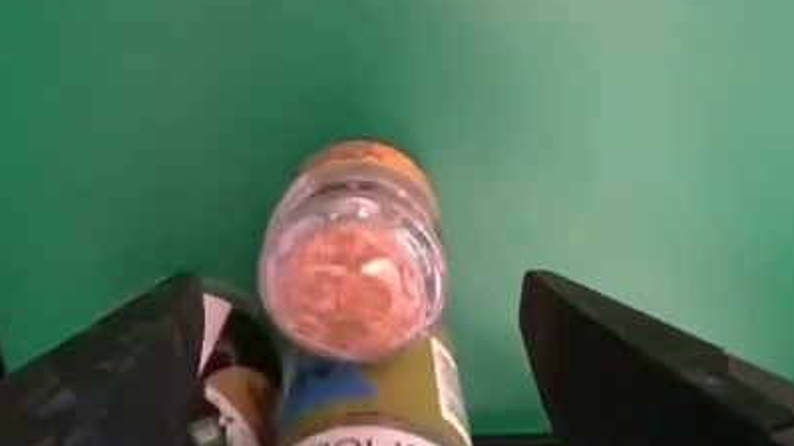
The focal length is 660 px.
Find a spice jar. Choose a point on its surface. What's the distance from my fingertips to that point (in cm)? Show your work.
Where the fingertips would meet: pixel (374, 303), depth ≈ 10.9 cm
Spice jar: pixel (351, 251), depth ≈ 12.4 cm
Ahead = object depth − fingertip depth = 12.4 − 10.9 = 1.5 cm
Right of the fingertips ≈ -0.3 cm
Down from the fingertips ≈ -0.7 cm
Straight-line distance = √(ahead² + right² + down²) = √(1.5² + (-0.3)² + (-0.7)²) = 1.7 cm
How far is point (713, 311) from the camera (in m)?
0.174
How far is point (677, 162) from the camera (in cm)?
16.4
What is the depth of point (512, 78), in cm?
16.3
